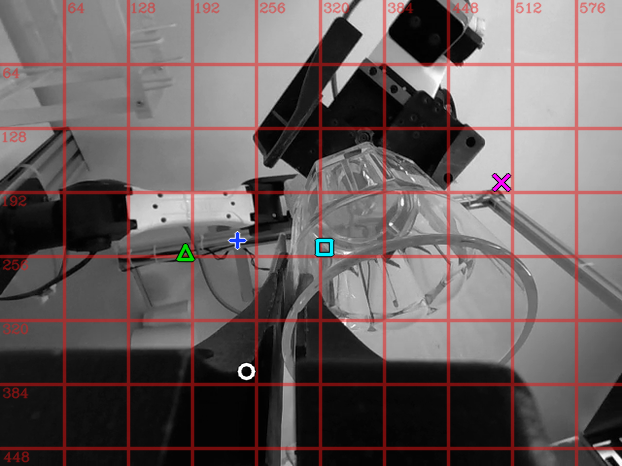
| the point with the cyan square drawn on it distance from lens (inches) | 5 |
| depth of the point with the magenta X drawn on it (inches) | 43 |
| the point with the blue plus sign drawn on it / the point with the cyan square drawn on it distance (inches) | 31 |
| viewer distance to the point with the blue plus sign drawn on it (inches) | 35 |
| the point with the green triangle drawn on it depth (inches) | 34 |
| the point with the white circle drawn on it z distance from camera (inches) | 2 |
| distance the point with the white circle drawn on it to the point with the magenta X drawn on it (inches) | 47 |
